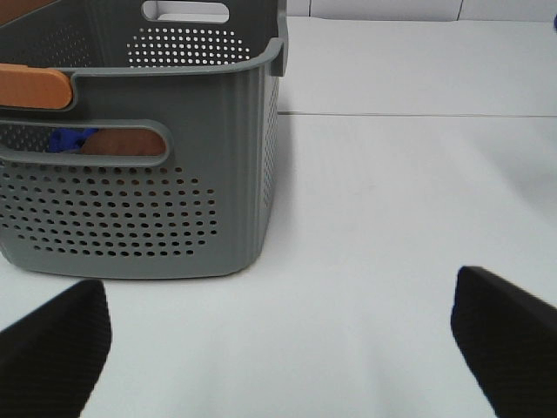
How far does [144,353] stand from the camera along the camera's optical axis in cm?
31.0

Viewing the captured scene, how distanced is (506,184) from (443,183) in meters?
0.064

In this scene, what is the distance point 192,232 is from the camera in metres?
0.319

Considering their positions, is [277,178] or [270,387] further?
[277,178]

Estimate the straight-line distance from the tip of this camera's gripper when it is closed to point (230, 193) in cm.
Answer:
18.1

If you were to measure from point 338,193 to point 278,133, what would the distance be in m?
0.128

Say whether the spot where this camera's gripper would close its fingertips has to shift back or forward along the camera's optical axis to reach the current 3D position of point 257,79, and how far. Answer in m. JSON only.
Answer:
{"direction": "forward", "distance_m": 0.124}

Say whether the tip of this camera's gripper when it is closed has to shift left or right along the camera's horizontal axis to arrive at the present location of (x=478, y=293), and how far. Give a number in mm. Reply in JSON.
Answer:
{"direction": "right", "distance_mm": 50}

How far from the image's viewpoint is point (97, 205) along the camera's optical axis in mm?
303

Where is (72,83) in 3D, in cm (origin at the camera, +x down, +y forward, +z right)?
(-5.7, 23.3, -11.0)

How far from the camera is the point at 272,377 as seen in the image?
29.4 centimetres

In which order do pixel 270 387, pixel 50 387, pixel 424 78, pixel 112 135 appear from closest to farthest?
pixel 50 387, pixel 270 387, pixel 112 135, pixel 424 78

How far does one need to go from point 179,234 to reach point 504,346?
25.5 cm

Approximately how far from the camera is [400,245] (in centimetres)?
38.2

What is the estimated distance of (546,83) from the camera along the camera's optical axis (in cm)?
63.6

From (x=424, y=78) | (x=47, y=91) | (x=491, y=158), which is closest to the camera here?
(x=47, y=91)

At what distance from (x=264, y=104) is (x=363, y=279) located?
0.570 ft

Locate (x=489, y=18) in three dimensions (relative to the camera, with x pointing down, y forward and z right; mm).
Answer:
(-346, 878, 430)

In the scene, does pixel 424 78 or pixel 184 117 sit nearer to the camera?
pixel 184 117

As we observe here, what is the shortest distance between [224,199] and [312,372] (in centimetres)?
13.3

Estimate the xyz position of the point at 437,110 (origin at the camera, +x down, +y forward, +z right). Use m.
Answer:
(-0.106, 0.575, 0.213)

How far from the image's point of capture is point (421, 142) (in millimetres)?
503

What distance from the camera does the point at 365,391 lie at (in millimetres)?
287

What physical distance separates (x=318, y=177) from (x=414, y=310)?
0.174 m

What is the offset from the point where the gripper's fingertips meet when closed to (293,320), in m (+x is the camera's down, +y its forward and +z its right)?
(0.067, 0.205, 0.013)

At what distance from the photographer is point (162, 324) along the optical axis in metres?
0.326

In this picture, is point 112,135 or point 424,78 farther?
point 424,78
